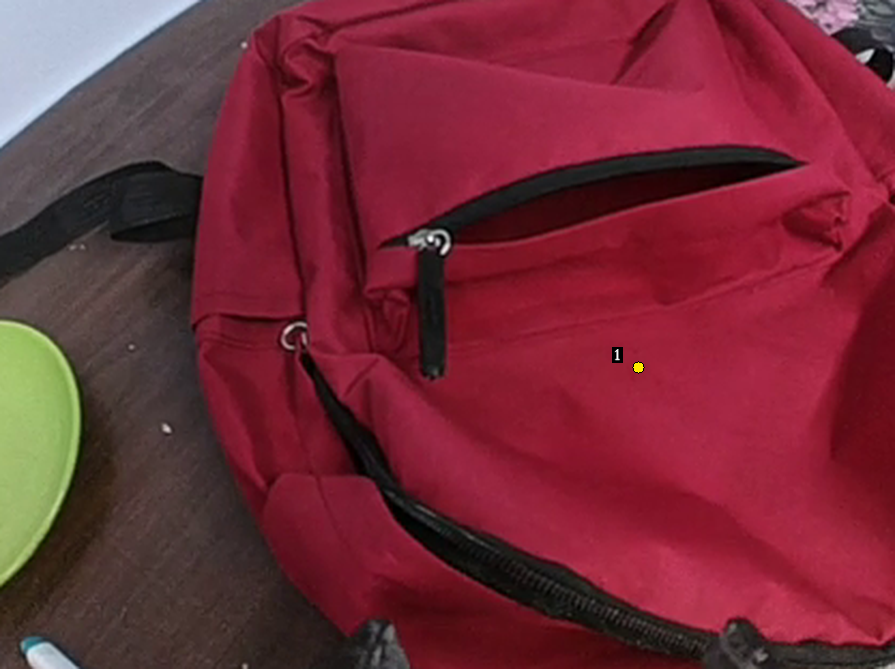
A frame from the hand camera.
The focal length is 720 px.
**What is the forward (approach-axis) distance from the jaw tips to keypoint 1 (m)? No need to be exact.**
0.19 metres forward.

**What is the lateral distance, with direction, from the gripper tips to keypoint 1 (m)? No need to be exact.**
I'd say 0.03 metres right.

